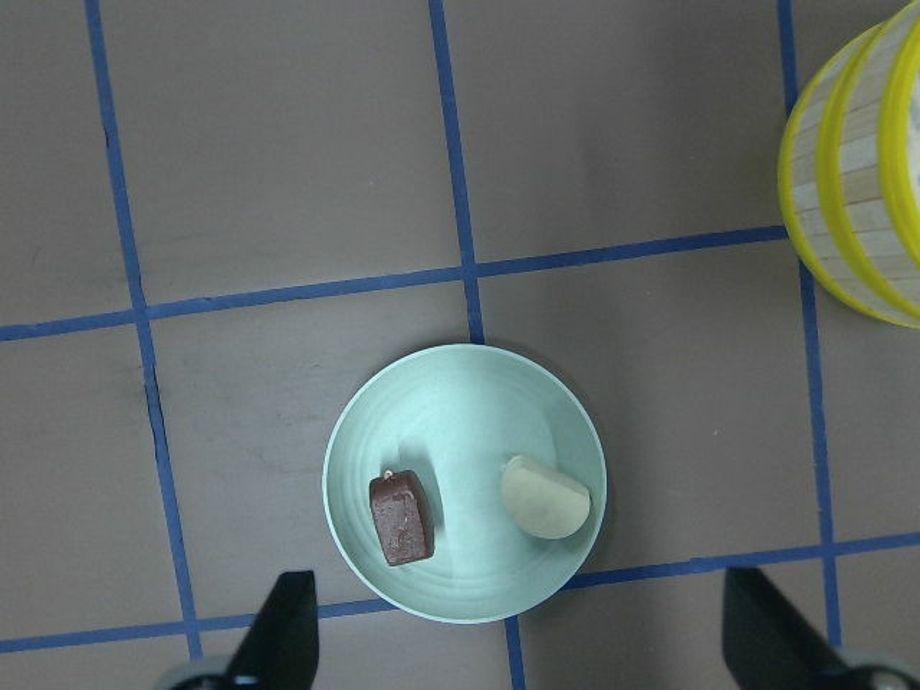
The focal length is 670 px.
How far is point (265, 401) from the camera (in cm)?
48.8
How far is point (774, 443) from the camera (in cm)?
48.7
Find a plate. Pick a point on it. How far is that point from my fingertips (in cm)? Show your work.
Where the fingertips would meet: pixel (515, 586), depth ≈ 16.0 cm
Plate: pixel (449, 413), depth ≈ 48.4 cm
Forward = object depth - fingertip depth = 48.4 - 16.0 = 32.4 cm
Right of the fingertips ≈ -2.3 cm
Down from the fingertips ≈ -1.0 cm
Total distance = sqrt(forward^2 + right^2 + down^2) = sqrt(32.4^2 + (-2.3)^2 + (-1.0)^2) = 32.5 cm
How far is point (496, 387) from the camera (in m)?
0.48
